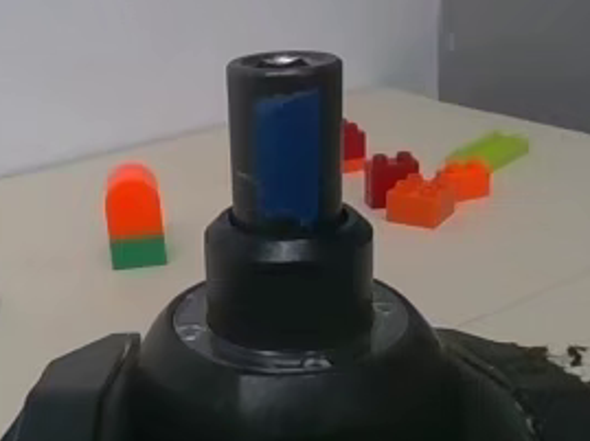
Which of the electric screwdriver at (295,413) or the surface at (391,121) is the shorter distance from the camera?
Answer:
The electric screwdriver at (295,413), I think.
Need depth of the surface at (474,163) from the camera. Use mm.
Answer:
Roughly 574 mm from the viewpoint.
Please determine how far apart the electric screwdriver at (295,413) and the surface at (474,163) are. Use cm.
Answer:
Somewhere around 51.3 cm.
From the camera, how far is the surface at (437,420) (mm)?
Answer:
Maybe 82 mm.
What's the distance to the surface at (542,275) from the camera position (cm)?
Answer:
The depth is 45.9 cm.
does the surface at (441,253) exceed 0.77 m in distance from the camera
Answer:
no
